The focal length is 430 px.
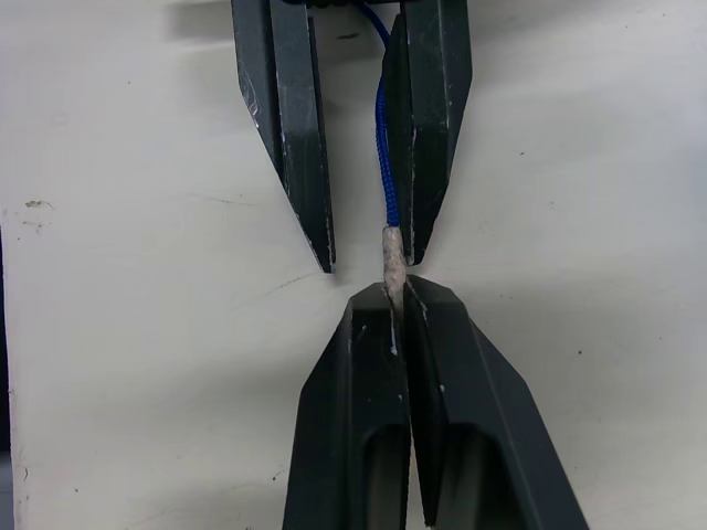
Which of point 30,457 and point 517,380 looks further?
point 30,457

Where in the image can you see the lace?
[383,155]

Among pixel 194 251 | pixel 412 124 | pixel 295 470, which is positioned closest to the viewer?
pixel 295 470

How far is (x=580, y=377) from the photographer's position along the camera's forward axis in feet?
0.319

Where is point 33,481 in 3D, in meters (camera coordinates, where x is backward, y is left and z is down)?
(-0.097, 0.072, 0.050)

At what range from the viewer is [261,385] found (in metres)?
0.099

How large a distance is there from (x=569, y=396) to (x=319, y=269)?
64 mm

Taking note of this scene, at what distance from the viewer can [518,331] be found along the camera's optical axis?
10.0 centimetres

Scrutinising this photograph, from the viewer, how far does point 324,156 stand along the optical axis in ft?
0.291

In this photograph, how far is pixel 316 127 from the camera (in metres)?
0.085

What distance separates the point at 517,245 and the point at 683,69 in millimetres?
71

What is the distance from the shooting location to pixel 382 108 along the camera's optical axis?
10.9 centimetres

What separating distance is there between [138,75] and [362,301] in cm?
9.5

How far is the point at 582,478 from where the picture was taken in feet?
0.302

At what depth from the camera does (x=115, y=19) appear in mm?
128

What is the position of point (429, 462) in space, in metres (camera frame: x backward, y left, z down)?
(-0.067, -0.012, 0.031)

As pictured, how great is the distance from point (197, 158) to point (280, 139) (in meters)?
0.038

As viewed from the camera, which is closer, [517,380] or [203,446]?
[517,380]
